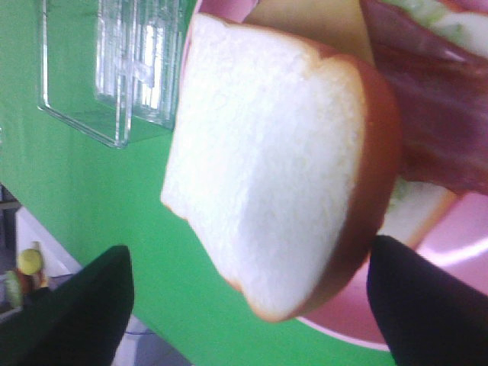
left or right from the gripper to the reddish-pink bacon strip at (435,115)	right
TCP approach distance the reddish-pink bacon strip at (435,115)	0.032 m
